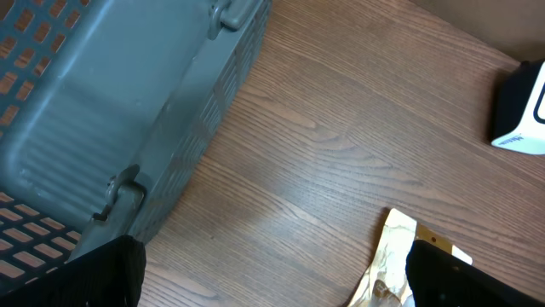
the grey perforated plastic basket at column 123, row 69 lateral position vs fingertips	Left 213 mm.
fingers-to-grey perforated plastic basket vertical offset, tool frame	Up 8 mm.
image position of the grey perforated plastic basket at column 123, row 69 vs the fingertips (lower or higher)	Higher.
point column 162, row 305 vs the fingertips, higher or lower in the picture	Lower.
